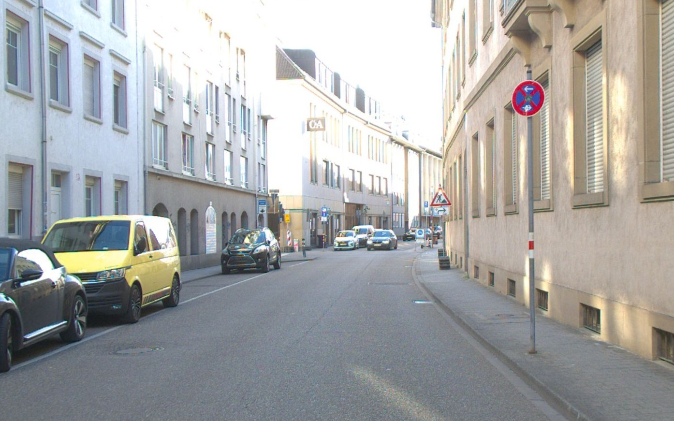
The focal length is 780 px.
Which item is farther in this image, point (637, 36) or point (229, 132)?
point (229, 132)

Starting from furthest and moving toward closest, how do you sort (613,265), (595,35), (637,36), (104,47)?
(104,47) > (595,35) > (613,265) > (637,36)

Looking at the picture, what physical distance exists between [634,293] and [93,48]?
675 inches

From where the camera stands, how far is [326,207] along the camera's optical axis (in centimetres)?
5781

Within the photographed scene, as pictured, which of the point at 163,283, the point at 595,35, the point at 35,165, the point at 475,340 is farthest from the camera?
the point at 35,165

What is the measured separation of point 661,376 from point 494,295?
9854 mm

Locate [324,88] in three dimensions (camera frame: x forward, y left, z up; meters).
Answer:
(69.62, 1.11, 10.31)

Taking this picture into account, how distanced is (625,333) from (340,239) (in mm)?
51514

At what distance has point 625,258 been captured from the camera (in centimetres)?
943

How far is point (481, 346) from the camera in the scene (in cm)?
1084

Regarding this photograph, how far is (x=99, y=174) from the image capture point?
2217 cm

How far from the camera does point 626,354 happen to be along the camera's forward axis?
29.3 feet

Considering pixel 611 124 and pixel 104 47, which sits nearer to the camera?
pixel 611 124

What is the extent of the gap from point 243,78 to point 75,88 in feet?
70.8

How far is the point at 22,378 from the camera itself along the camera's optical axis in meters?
8.80

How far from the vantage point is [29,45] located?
18084 mm

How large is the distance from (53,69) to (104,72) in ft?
8.56

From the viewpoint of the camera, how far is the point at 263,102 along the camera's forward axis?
151 ft

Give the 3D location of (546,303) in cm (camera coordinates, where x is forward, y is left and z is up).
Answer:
(1381, -374, -158)

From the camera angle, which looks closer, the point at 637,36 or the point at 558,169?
the point at 637,36

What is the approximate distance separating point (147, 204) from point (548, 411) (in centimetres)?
2106

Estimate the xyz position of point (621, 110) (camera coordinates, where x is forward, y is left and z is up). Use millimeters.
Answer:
(9554, -3501, 1175)

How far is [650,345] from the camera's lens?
8.63m
